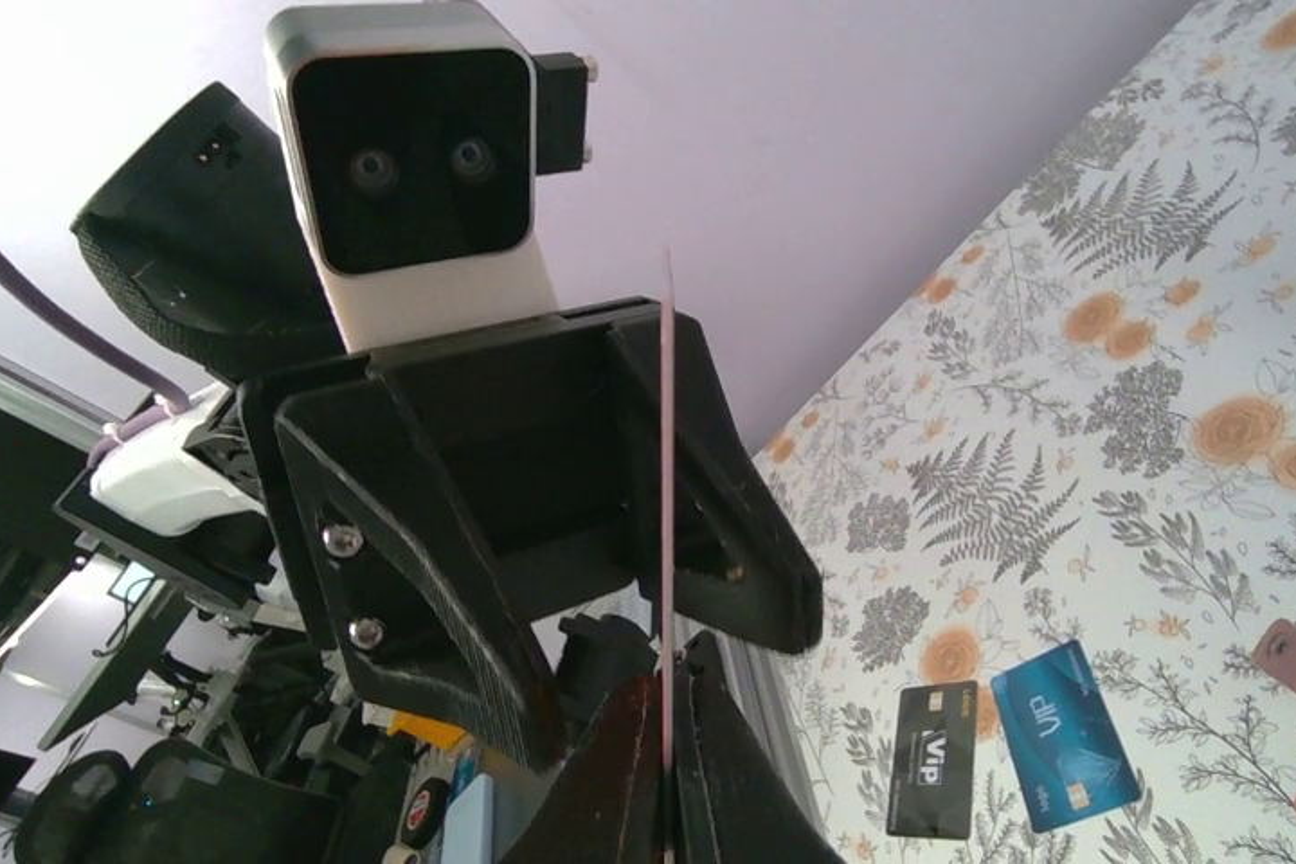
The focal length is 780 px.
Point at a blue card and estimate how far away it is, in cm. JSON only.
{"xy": [1077, 774], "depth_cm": 36.4}
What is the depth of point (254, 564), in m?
0.479
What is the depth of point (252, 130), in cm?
20.5
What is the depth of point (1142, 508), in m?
0.413
